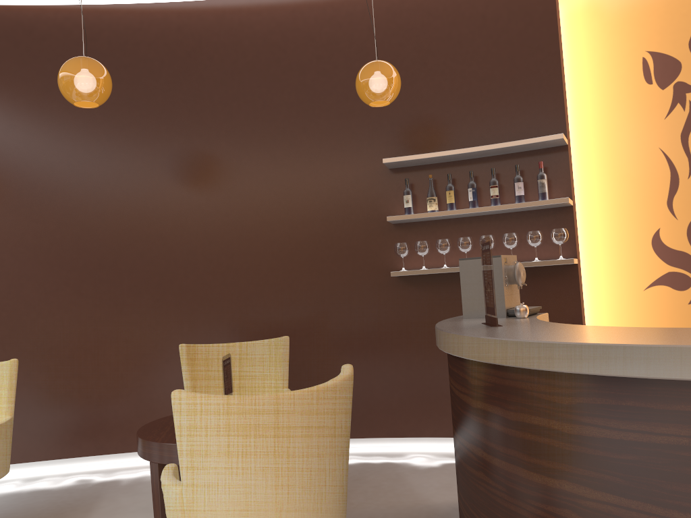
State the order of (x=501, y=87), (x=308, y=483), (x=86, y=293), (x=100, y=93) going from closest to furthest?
(x=308, y=483) < (x=100, y=93) < (x=501, y=87) < (x=86, y=293)

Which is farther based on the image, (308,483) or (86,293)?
(86,293)

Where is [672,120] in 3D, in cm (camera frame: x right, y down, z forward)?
(253, -107, 463)

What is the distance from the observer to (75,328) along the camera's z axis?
15.9ft

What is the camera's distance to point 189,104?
4.99 meters

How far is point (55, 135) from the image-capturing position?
16.0ft

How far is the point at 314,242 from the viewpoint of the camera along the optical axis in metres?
4.90

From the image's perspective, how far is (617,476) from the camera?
1.88m

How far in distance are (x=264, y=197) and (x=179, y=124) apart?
94 centimetres

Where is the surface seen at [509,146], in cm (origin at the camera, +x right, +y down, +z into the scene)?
(118, -80, 428)

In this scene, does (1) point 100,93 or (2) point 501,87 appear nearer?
(1) point 100,93

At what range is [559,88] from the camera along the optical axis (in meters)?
4.37

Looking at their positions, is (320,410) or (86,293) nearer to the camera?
(320,410)

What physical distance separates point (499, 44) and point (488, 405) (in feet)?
10.4

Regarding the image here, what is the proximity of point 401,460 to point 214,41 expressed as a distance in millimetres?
3694

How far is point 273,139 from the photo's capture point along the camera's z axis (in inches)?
195

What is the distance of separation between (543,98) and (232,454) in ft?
11.7

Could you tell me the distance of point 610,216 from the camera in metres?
4.91

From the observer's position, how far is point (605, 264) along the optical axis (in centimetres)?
493

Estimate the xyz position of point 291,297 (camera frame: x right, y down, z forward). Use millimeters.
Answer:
(-439, 312, 4896)

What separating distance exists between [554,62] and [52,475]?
4.95 meters

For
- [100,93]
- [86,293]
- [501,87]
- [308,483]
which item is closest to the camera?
[308,483]

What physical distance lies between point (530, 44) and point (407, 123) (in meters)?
1.07
